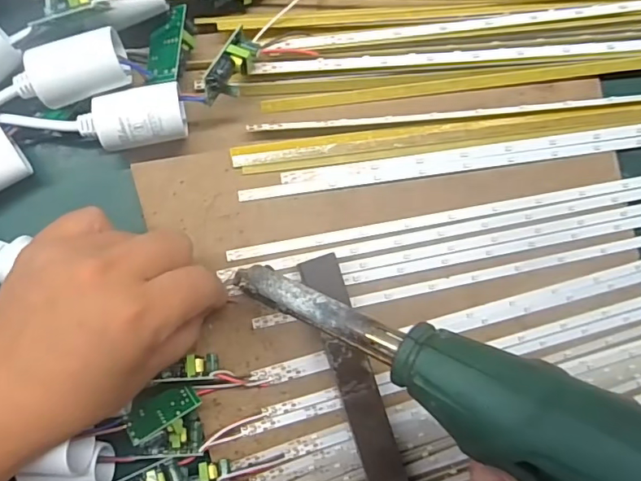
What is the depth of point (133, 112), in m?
0.241
